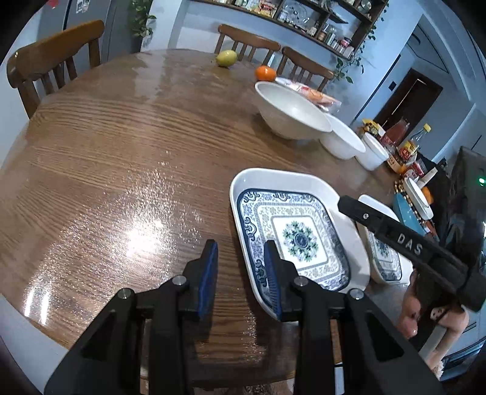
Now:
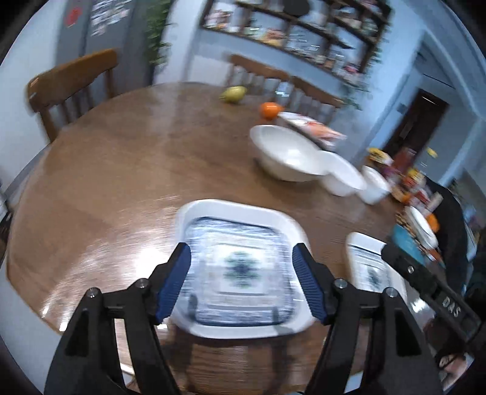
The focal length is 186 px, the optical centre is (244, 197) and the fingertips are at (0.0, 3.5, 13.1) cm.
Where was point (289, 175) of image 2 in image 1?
[293, 132]
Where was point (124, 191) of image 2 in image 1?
[111, 151]
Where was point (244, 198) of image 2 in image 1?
[247, 153]
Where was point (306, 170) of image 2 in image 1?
[313, 126]
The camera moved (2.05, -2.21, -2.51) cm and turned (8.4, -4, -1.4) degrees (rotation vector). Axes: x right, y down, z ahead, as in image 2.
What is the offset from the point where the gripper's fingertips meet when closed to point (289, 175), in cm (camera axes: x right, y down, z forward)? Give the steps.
Same point in image 1: (293, 132)
Lens distortion: too large to triangulate
Depth: about 27.9 cm
Right of the camera: about 6.9 cm
Down from the camera: about -3.4 cm
From the fingertips = (right, down, depth) - fingertips = (6.9, -3.4, 27.9) - (0.0, 3.5, 13.1) = (6.9, -6.9, 14.8) cm
Between the fingers? no
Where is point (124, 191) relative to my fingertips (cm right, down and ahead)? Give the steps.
Same point in image 1: (111, 151)
Lens distortion: too large to triangulate
Depth: about 20.2 cm
Right of the camera: about -15.2 cm
Down from the camera: about -0.7 cm
From the fingertips = (right, down, depth) - fingertips = (-15.2, -0.7, 20.2) - (0.0, 3.5, 13.1) = (-15.2, -4.2, 7.1) cm
Between the fingers? no
